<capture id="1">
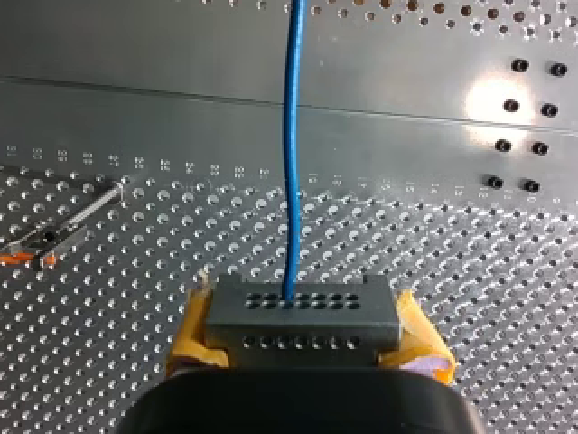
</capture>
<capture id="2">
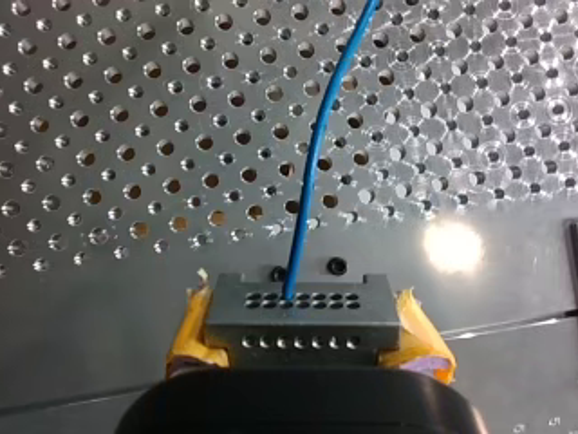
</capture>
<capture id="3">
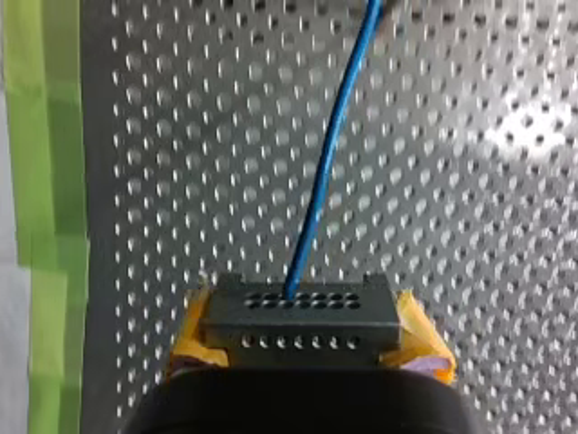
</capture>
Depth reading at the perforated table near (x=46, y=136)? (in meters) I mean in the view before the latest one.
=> 0.278m.
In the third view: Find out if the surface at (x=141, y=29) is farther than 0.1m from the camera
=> Yep.
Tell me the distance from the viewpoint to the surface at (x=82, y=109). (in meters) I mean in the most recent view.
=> 0.368m.
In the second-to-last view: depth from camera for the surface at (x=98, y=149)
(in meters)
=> 0.279m.
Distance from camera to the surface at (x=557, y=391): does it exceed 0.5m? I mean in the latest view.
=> Nope.
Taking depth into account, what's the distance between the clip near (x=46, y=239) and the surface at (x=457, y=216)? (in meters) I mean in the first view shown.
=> 0.310m.
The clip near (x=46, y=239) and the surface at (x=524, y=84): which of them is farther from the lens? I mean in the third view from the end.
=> The surface at (x=524, y=84).
